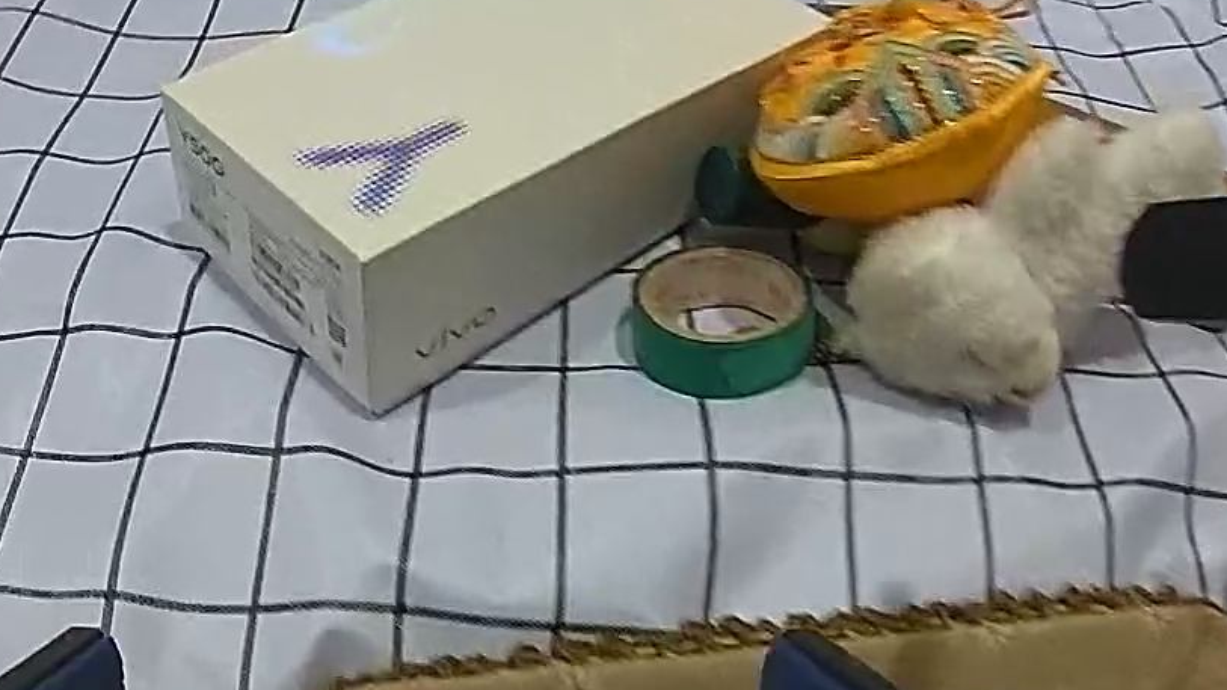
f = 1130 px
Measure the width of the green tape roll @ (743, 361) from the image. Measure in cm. ~4.6 cm
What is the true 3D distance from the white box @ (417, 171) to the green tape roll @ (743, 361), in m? ~0.089 m
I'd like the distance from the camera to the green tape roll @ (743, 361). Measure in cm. ~26.4 cm
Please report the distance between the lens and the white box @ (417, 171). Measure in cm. ~25.7 cm
